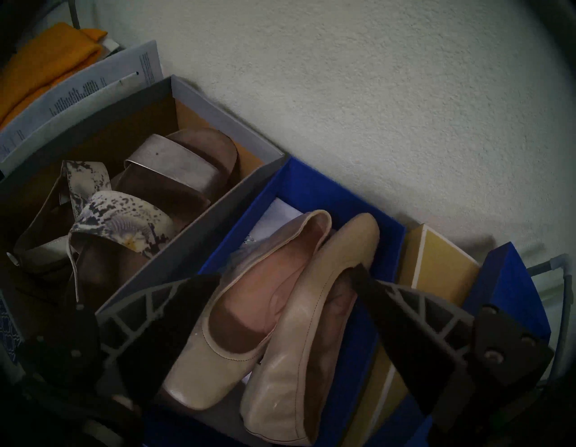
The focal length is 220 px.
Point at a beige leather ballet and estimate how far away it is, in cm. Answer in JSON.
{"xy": [228, 339], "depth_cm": 21.0}
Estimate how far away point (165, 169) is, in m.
0.194
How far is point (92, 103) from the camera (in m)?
0.184
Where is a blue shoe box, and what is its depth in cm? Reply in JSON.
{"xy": [298, 185], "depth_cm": 28.9}
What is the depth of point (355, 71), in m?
0.208
